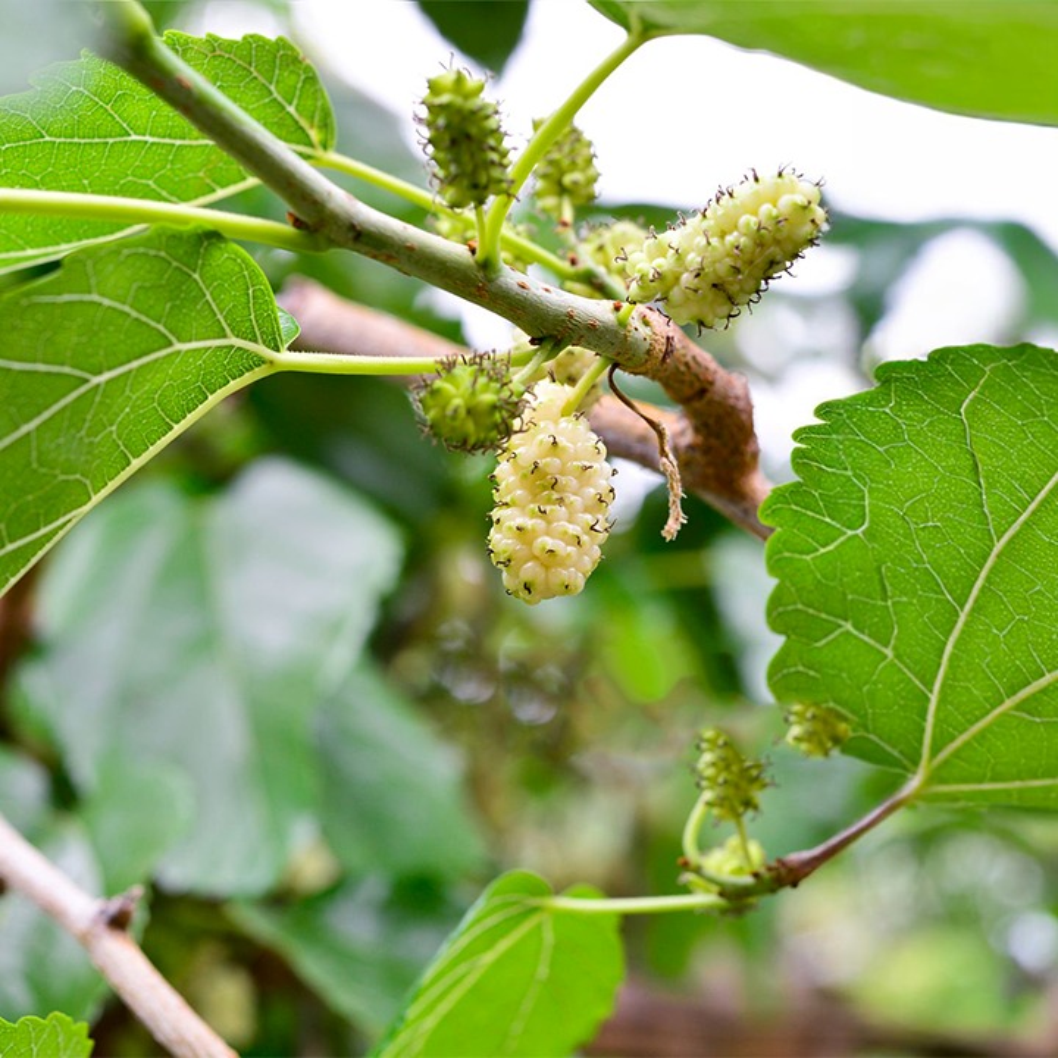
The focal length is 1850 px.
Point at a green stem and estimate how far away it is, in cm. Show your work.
Pixel: (438, 207)
Edges: (315, 155), (609, 293)
Size in pixels = √((609 - 315)² + (293 - 155)²) = 325 px
Real size ≈ 3.7 cm
Distance from the camera = focal length · real size / size in pixels = 1850 · 3.7 / 325 = 21.1 cm
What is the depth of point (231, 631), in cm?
36.8
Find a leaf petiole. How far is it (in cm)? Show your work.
Pixel: (545, 143)
Edges: (478, 260), (634, 31)
Size in pixels = √((634 - 478)² + (260 - 31)²) = 277 px
Real size ≈ 2.8 cm
Distance from the camera = focal length · real size / size in pixels = 1850 · 2.8 / 277 = 18.7 cm
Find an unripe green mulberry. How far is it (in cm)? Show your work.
Pixel: (548, 500)
Edges: (542, 600), (557, 385)
Size in pixels = √((557 - 542)² + (600 - 385)²) = 216 px
Real size ≈ 2.3 cm
Distance from the camera = focal length · real size / size in pixels = 1850 · 2.3 / 216 = 19.7 cm
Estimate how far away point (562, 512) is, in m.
0.194
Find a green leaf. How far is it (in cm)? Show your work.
Pixel: (206, 660)
Edges: (132, 869), (268, 460)
Size in pixels = √((268 - 132)² + (869 - 460)²) = 431 px
Real size ≈ 8.6 cm
Distance from the camera = focal length · real size / size in pixels = 1850 · 8.6 / 431 = 36.9 cm
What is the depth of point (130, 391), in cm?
19.6
